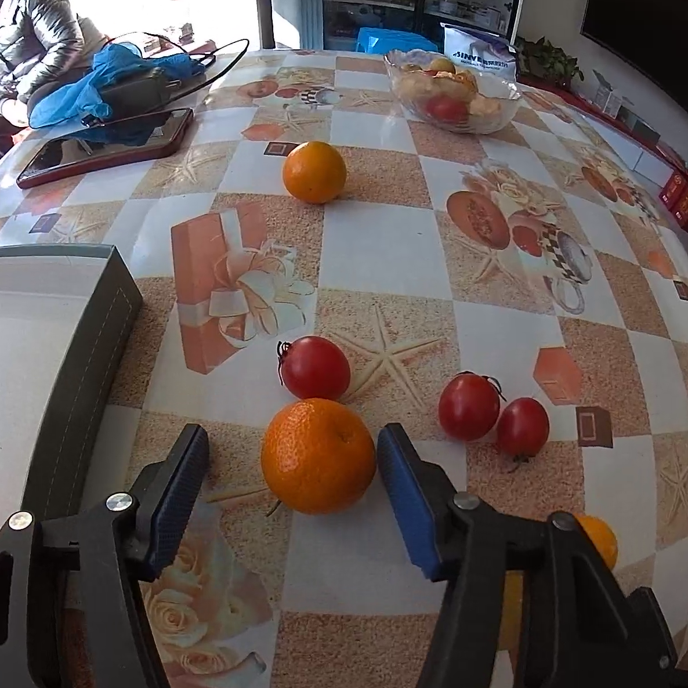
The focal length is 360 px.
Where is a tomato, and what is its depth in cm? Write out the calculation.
Location: (314, 368)
Edges: (277, 368), (350, 368)
Apparent size = 350 - 277 = 73 px
Real size: about 2.5 cm
Depth = focal length * real size / apparent size = 360 * 2.5 / 73 = 12.3 cm
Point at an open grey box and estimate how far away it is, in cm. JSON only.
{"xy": [10, 364], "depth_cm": 13.9}
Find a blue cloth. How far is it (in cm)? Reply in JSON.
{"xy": [80, 98], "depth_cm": 24.0}
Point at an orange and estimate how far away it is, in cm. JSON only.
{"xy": [317, 455], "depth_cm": 9.3}
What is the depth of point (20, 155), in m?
0.26
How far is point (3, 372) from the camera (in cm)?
13.7
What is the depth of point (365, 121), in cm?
24.0
